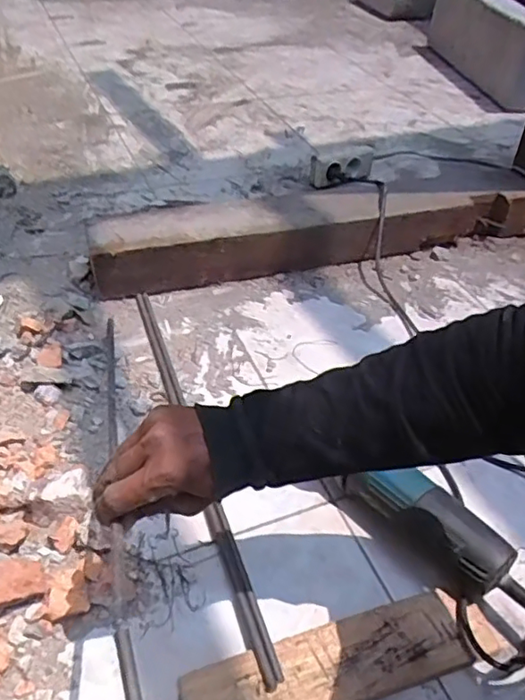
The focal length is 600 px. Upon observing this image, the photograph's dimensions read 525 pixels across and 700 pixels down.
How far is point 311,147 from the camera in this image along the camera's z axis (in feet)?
4.53

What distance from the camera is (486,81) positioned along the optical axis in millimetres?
1700

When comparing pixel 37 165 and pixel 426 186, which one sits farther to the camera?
pixel 37 165

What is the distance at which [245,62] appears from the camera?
1798 mm

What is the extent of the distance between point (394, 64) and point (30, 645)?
183.4 centimetres

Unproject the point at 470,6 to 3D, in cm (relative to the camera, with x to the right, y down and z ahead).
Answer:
(60.9, -100.0, 181.2)

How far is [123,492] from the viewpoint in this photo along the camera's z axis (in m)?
0.41

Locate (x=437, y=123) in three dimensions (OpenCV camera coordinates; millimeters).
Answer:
(435, -557, 1516)

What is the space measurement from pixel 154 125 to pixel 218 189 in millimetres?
337

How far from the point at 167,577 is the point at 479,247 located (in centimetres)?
80.0

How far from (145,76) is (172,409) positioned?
4.829 ft

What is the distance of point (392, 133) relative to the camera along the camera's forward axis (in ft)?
4.65

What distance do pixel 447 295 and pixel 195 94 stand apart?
0.95 meters

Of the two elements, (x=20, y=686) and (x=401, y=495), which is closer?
(x=20, y=686)

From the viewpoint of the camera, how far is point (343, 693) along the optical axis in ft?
1.65

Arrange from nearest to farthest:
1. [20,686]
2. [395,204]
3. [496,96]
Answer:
[20,686] < [395,204] < [496,96]

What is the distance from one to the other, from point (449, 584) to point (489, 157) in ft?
3.58

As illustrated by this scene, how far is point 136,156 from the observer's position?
1.31m

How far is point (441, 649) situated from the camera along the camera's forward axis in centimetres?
53.4

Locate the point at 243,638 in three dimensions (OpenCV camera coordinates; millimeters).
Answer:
(-18, 268, 542)

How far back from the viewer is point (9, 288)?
94.0 cm

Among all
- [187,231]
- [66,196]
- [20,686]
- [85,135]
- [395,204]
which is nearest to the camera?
[20,686]

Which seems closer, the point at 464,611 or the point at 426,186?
the point at 464,611
